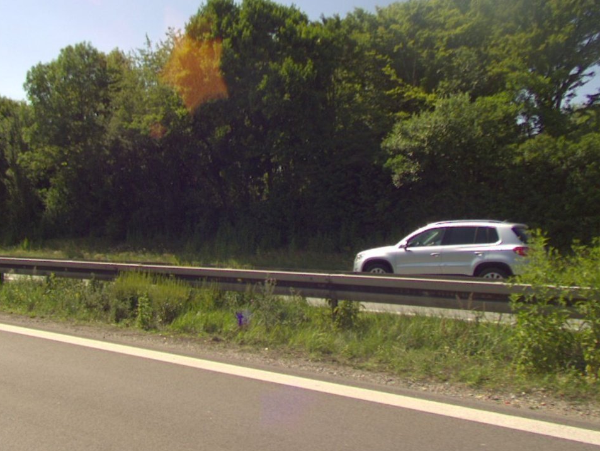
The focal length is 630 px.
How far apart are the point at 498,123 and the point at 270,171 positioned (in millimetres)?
13288

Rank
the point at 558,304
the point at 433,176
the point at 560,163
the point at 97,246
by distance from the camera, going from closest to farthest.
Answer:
the point at 558,304 → the point at 560,163 → the point at 433,176 → the point at 97,246

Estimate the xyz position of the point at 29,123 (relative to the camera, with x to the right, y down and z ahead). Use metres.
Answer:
(-19.93, -7.27, 43.81)

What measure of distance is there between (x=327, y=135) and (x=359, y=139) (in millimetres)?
1802

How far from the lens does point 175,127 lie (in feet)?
119

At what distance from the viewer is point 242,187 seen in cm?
3693

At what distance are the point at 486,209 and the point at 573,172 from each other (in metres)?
3.67

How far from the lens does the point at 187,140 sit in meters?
40.7

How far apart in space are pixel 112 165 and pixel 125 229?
17.2 ft

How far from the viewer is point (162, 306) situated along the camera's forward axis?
9.76 m

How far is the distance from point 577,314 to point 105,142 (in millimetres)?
36700

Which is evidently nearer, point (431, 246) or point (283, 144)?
point (431, 246)

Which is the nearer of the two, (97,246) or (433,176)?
(433,176)

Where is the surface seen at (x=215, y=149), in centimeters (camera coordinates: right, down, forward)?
(-491, -426, 3598)

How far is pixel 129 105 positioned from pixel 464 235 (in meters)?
20.9

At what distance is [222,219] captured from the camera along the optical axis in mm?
38151

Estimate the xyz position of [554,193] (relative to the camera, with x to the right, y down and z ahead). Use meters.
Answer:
(10.32, -1.31, 28.17)

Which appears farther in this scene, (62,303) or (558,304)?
(62,303)

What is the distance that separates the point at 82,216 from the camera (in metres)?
43.9

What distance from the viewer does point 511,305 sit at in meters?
6.94

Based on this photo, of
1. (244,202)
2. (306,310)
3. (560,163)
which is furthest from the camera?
(244,202)

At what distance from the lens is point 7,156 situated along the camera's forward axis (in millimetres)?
45862

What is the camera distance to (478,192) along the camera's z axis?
29.8 m
